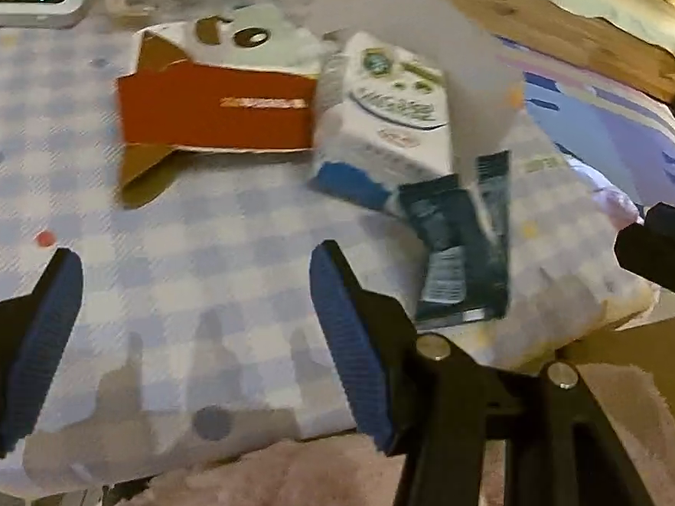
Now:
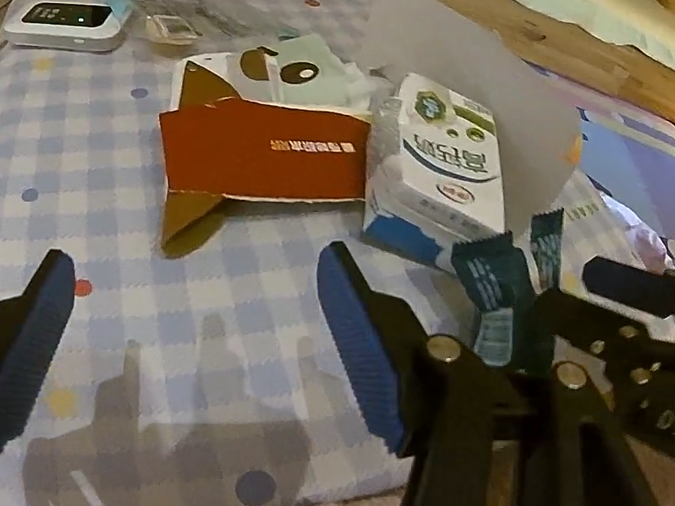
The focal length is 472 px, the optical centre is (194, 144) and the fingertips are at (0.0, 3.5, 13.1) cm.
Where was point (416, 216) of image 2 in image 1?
[362, 162]
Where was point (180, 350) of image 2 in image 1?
[138, 295]
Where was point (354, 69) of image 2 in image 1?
[306, 33]
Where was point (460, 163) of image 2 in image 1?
[406, 113]
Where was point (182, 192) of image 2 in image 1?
[136, 145]
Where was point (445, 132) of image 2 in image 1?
[391, 86]
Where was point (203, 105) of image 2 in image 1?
[158, 68]
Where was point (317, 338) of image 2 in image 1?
[271, 285]
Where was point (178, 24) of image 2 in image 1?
out of view
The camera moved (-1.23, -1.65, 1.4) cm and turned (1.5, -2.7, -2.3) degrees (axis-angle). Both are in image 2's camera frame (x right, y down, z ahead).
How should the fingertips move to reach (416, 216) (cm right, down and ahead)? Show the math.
Match in image 1: (362, 162)
Lens distortion: too large to triangulate
Estimated depth ~ 20.2 cm
Right of the camera ~ 10.4 cm
Down from the camera ~ 3.4 cm
From the fingertips = (right, down, depth) - fingertips = (10.4, 3.4, 20.2) - (0.0, 3.5, 13.1) = (10.4, -0.1, 7.1) cm
If I closed now, would that point be between the fingertips? no
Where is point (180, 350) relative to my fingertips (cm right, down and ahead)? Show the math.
Match in image 1: (138, 295)
Lens distortion: too large to triangulate
Estimated depth ~ 18.5 cm
Right of the camera ~ -0.6 cm
Down from the camera ~ 8.7 cm
From the fingertips = (right, down, depth) - fingertips = (-0.6, 8.7, 18.5) - (0.0, 3.5, 13.1) = (-0.6, 5.2, 5.4) cm
If I closed now, would that point be between the fingertips? no
